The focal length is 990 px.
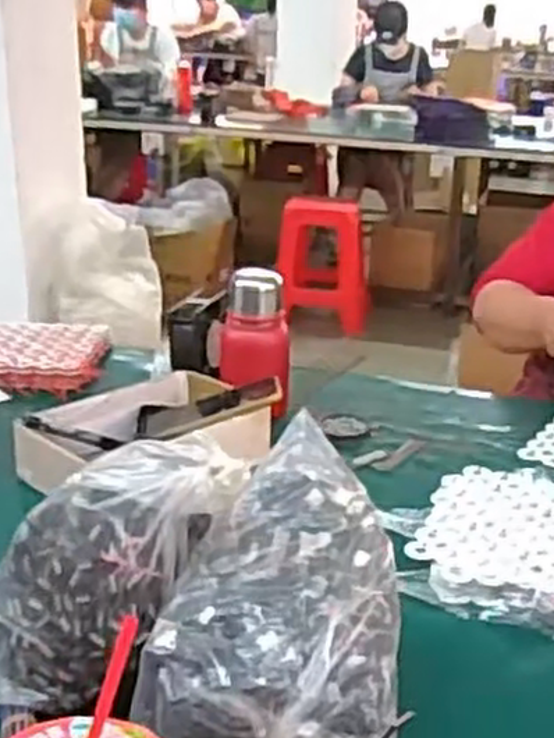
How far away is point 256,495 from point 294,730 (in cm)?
20.1

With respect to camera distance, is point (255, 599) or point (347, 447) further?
point (347, 447)

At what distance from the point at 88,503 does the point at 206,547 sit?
0.091 metres

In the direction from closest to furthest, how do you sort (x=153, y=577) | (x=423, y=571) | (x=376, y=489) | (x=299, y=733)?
(x=299, y=733), (x=153, y=577), (x=423, y=571), (x=376, y=489)

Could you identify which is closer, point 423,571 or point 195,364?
point 423,571

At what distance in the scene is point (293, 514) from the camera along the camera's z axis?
74.3 cm

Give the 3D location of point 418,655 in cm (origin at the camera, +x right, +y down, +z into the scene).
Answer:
(11.7, 23.8, 80.8)

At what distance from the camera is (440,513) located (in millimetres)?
1007

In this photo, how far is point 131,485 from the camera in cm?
68.6

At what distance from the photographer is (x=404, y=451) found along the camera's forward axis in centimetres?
117.5

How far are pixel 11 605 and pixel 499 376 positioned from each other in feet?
6.549

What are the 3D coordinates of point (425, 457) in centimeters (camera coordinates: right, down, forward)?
(17.5, 10.5, 115.5)

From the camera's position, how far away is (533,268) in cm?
159.7

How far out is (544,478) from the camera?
42.33 inches

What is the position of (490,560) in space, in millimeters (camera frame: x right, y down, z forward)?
(203, 182, 924)

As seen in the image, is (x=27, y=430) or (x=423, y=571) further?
(x=27, y=430)

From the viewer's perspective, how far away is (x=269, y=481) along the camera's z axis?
76.0 centimetres

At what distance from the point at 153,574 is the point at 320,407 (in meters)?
0.623

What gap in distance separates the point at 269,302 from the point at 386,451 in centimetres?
23.6

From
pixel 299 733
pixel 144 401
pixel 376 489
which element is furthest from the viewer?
pixel 144 401

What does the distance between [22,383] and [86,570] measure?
2.302 ft

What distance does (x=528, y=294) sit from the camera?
4.677 feet

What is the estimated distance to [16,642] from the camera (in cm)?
72.3
